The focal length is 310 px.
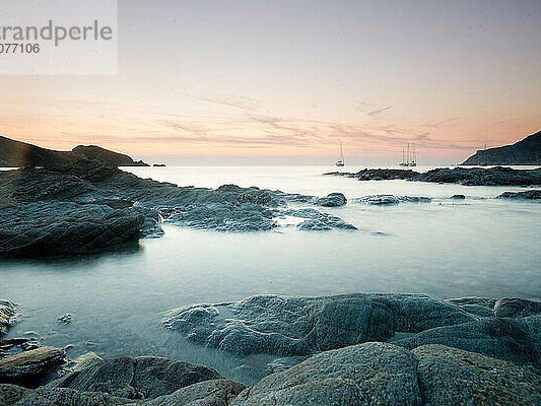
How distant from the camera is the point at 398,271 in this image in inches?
470

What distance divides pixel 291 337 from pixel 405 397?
385 centimetres

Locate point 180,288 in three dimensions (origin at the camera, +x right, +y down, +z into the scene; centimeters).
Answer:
(-297, 282, 1032)

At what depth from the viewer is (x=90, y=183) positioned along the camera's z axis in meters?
31.7

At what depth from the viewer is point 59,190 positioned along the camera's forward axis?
82.8ft

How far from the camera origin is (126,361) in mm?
5309

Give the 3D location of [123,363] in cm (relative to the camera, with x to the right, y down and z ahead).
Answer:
(-246, 270, 525)

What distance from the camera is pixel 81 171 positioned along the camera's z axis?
1416 inches

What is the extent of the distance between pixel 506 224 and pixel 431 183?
166 feet

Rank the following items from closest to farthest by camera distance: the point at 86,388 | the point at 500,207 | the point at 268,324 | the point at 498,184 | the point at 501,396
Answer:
the point at 501,396, the point at 86,388, the point at 268,324, the point at 500,207, the point at 498,184

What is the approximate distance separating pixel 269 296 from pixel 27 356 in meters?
5.14

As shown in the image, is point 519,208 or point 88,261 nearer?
point 88,261

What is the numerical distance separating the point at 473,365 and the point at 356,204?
31.2m

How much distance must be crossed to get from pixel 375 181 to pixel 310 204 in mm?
51556

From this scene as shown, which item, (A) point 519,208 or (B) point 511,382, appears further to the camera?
(A) point 519,208

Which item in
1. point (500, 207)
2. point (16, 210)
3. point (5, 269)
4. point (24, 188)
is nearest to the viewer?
point (5, 269)

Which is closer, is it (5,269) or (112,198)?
(5,269)

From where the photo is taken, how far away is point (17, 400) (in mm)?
3621

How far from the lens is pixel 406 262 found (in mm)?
13182

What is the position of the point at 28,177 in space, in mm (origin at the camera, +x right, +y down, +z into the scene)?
(-22034, -2356, 28573)

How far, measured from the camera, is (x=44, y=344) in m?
6.63

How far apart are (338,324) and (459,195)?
131ft

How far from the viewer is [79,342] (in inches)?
265
